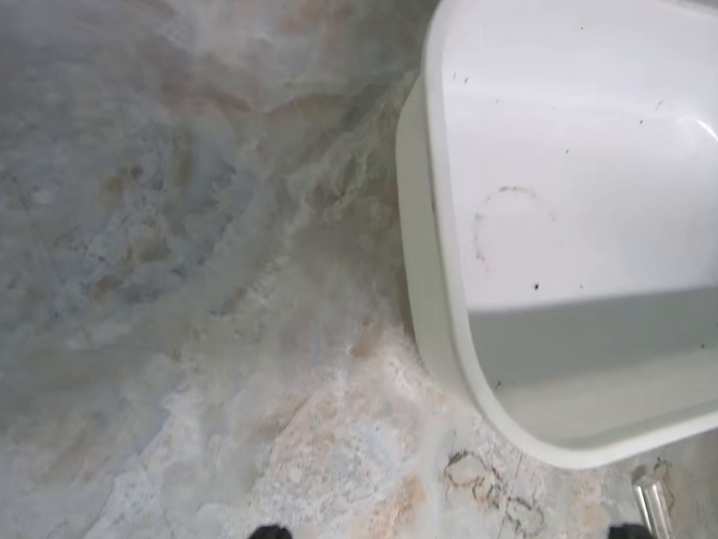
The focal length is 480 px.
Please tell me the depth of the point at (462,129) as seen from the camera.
The depth is 0.22m.
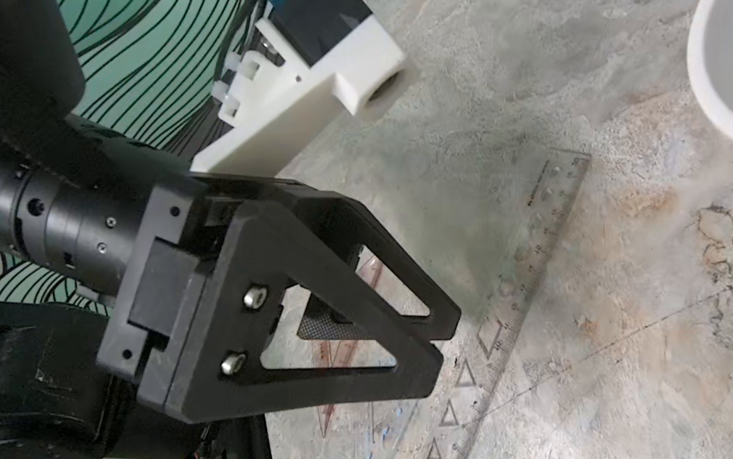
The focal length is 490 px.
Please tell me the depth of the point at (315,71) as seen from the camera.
The depth is 0.20m.
